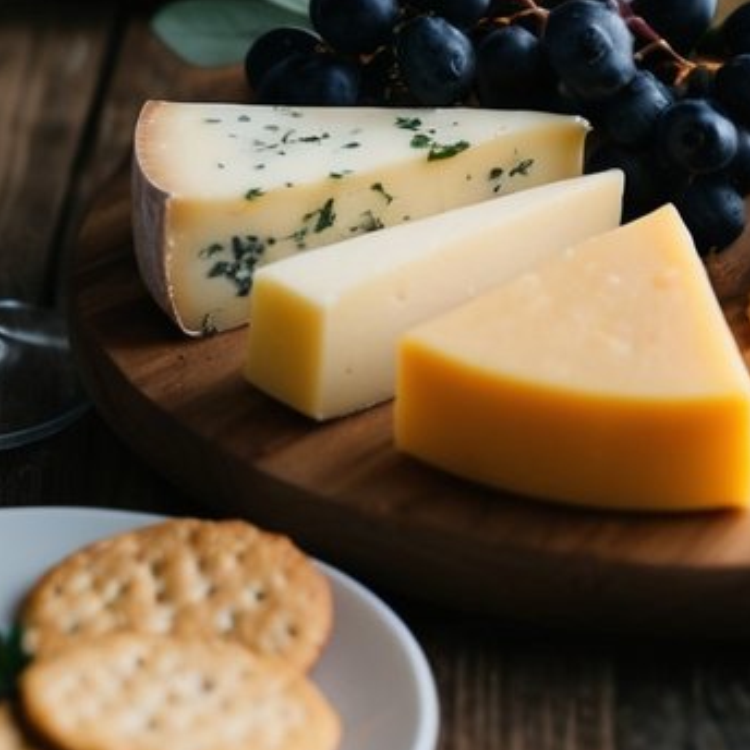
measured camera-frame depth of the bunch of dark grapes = 45 inches
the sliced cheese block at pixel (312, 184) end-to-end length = 5 inches
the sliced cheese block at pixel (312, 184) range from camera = 45 inches
